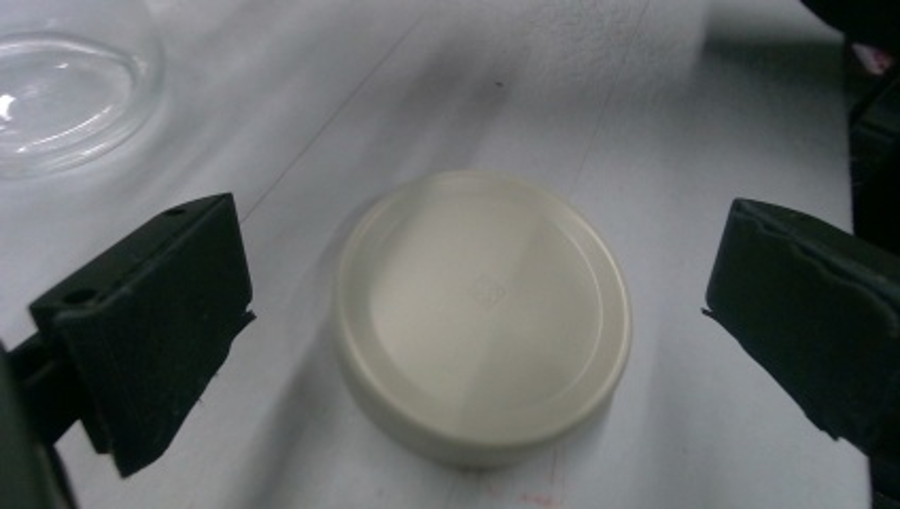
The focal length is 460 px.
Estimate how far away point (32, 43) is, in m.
0.170
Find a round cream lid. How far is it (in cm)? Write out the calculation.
Position in the image: (482, 312)
Edge pixels: (406, 186), (545, 439)
Span in pixels = sqrt((545 - 406)**2 + (439 - 186)**2) = 289 px
Real span ~ 7.9 cm
Depth = focal length * real span / span in pixels = 460 * 7.9 / 289 = 12.6 cm
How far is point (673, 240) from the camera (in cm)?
16.9
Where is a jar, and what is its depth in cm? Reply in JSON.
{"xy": [64, 96], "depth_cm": 16.1}
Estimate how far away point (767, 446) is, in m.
0.135
